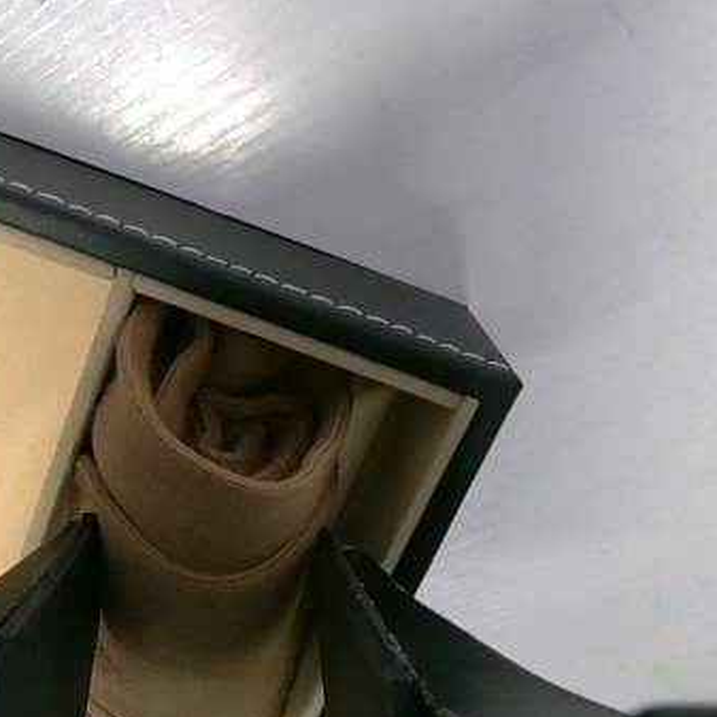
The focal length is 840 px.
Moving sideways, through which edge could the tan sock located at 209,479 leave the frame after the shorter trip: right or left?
Left.
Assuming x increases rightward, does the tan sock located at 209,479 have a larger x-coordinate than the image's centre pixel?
No.
